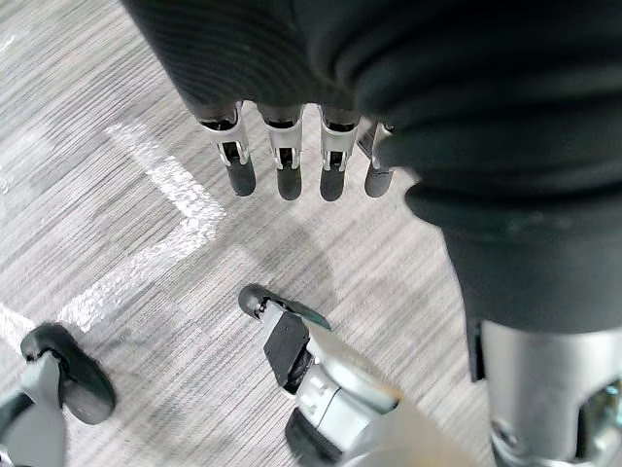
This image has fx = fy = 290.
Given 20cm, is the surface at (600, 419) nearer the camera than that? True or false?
true
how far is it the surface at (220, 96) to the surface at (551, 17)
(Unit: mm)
Going straight from the surface at (220, 96) to the surface at (551, 17) covers 74mm.
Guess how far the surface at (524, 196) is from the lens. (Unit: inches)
In this image, the depth of the surface at (524, 196) is roughly 2.4in.
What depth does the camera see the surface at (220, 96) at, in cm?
The distance between the lens and the surface at (220, 96) is 8.2cm.
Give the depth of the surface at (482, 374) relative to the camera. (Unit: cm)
From the viewpoint of this photo, the surface at (482, 374) is 10.5cm away.
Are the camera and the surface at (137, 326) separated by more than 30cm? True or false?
true
